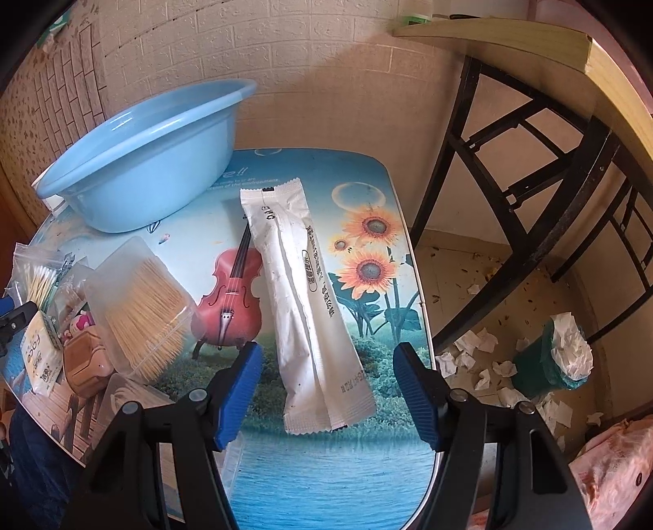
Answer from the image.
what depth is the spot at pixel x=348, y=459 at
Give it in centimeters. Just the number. 9.8
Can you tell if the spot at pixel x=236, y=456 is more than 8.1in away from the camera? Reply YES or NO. NO
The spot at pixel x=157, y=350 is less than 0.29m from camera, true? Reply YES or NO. YES
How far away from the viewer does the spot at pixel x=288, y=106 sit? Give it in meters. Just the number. 0.545
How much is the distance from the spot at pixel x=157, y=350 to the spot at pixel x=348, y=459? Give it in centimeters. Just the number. 12.0
